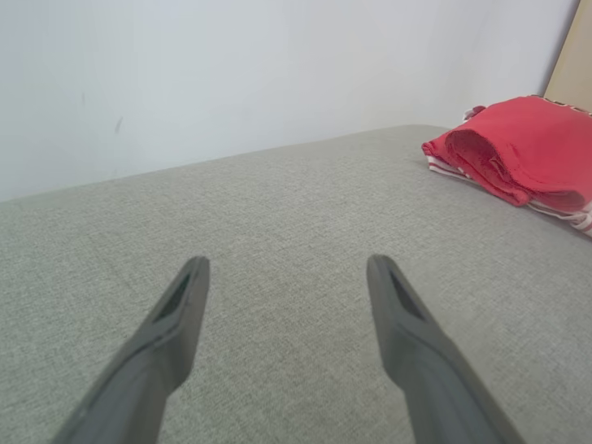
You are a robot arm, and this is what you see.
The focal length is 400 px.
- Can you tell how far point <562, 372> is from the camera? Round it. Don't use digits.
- seven inches
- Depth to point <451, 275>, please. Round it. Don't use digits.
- ten inches
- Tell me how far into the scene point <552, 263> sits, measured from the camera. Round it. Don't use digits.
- eleven inches
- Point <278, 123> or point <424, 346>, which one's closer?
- point <424, 346>
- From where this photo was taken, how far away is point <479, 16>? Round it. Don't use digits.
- thirty-three inches
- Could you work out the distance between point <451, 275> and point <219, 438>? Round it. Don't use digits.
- seven inches
